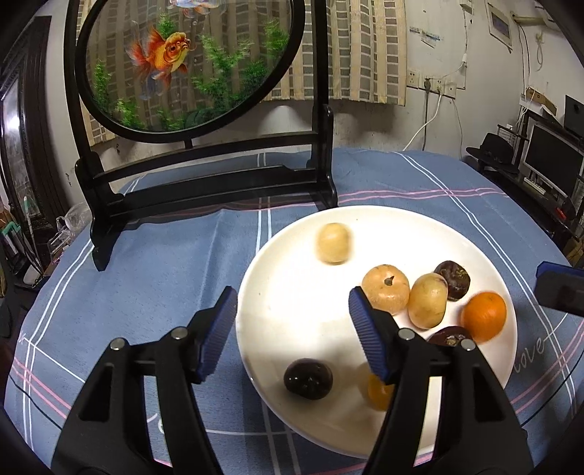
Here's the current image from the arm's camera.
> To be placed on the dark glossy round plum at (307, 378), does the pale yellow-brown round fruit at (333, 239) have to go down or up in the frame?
Down
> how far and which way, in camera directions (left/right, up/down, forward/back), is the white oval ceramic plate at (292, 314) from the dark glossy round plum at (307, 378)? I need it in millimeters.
Left: 8 mm / up: 20 mm / forward: 64 mm
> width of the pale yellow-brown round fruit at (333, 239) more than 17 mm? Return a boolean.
True
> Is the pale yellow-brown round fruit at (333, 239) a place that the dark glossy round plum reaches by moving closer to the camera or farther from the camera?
Farther
